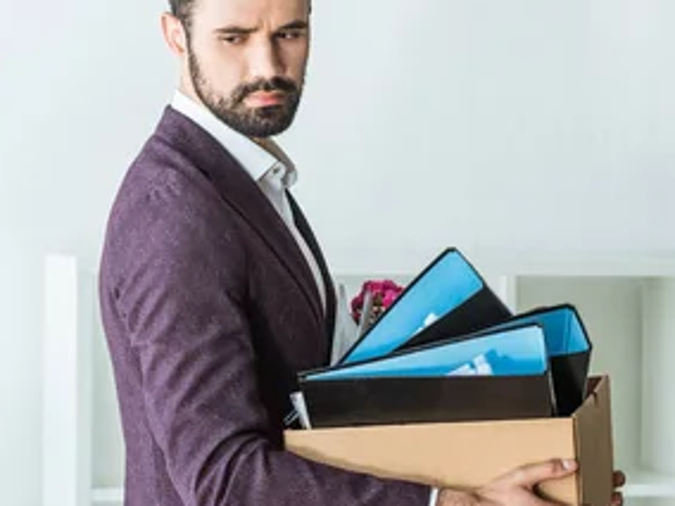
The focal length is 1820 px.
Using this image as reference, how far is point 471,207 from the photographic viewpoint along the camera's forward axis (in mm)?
3237

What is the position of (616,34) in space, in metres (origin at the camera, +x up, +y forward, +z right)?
(0.39, 3.30, 0.50)

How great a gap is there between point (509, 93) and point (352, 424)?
1708 millimetres

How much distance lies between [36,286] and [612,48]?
1112 millimetres

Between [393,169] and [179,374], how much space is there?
160 cm

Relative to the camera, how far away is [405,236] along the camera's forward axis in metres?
3.20

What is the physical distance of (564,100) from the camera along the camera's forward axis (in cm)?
328

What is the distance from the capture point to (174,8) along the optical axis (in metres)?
1.86

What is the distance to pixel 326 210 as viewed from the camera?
10.4ft

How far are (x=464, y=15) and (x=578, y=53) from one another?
0.73ft

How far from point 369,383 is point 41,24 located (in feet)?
5.28

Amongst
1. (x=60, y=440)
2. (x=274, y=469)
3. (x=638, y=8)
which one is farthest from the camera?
(x=638, y=8)

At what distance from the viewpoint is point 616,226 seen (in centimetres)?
331

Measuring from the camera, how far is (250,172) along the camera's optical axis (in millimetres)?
1836

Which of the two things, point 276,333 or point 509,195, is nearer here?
point 276,333

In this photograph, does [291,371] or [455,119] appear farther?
[455,119]

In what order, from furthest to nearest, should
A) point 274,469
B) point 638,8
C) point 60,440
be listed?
point 638,8
point 60,440
point 274,469

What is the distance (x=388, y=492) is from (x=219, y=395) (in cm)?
17

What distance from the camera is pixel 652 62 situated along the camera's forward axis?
10.9ft

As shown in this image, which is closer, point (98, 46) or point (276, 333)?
point (276, 333)

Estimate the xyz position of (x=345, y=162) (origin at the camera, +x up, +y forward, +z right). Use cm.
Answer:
(16, 317, 1)

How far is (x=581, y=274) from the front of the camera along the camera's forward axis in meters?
2.90

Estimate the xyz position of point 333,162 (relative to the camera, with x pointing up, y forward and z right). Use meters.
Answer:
(0.16, 3.17, -0.01)
